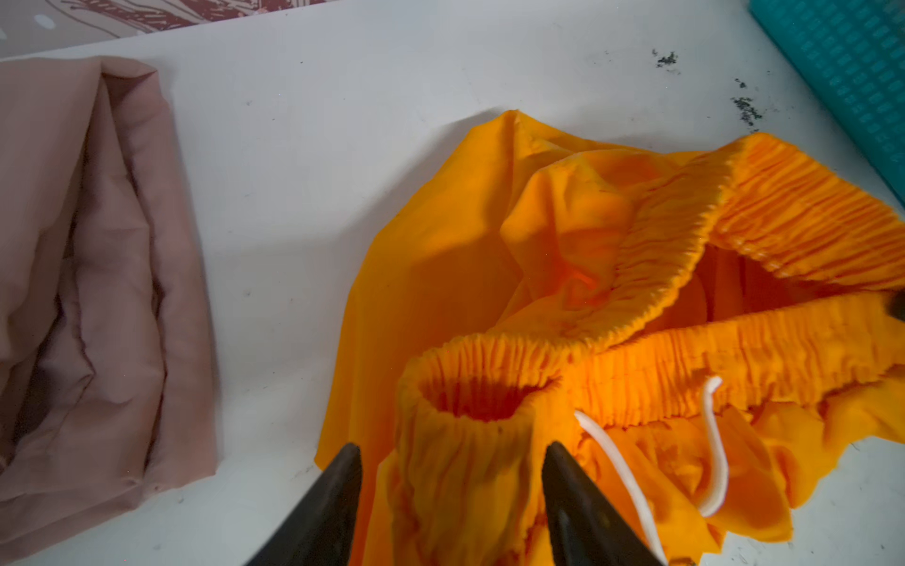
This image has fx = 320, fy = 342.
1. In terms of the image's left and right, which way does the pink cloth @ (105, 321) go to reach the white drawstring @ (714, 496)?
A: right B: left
A: right
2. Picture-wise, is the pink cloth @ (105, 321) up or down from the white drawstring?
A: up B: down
A: up
